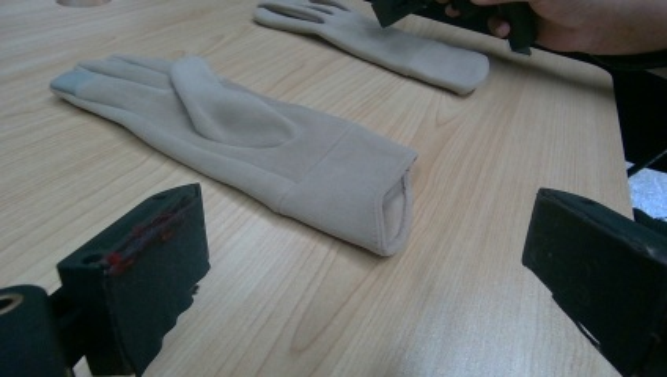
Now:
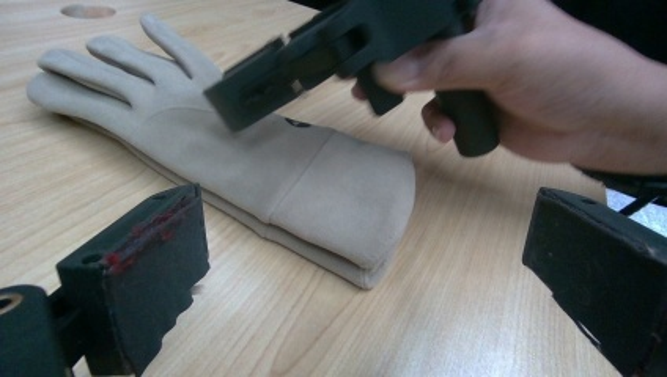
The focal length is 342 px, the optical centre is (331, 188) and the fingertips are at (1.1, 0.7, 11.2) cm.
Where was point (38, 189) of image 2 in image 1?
[46, 178]
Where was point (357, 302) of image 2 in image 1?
[375, 276]
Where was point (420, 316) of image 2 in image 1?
[439, 289]
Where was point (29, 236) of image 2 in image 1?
[41, 225]
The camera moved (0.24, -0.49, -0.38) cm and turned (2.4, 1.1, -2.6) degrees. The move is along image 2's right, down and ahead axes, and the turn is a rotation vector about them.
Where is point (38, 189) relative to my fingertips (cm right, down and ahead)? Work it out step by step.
In image 1: (46, 178)
Lens distortion: small
Corrected for the turn = (46, 178) rotated by (-2.4, -1.1, 2.6) degrees = (35, 179)
Parallax in y = 179 − 189 = -10 px
Pixels from centre = 179 − 188 = -9 px
Depth = (focal length × move down − pixels from centre × move ahead) / parallax = (342 × (-0.49) − (-9) × (-0.38)) / (-10) = (-167.58 − 3.42) / (-10) = -171 / (-10) = 17.1 cm
Right of the camera ≈ -14.9 cm
Down from the camera ≈ 0.1 cm
Offset = (right, down, depth) − fingertips = (-14.9, 0.1, 17.1) − (1.1, 0.7, 11.2) = (-16.0, -0.6, 5.9) cm
Would closing now pinch that exact spot? no
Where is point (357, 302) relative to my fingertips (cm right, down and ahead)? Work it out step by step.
In image 1: (375, 276)
Lens distortion: small
Corrected for the turn = (375, 276) rotated by (-2.4, -1.1, 2.6) degrees = (364, 293)
Parallax in y = 293 − 302 = -9 px, too small to triangulate
Depth ≈ 15.2 cm
Right of the camera = (x − centre x) × depth / focal length = (357 − 331) × 15.2 / 342 = 1.2 cm
Down from the camera = (y − centre y) × depth / focal length = (302 − 188) × 15.2 / 342 = 5.1 cm
Offset = (right, down, depth) − fingertips = (1.2, 5.1, 15.2) − (1.1, 0.7, 11.2) = (0.1, 4.4, 4.0) cm
Would closing now pinch that exact spot? no
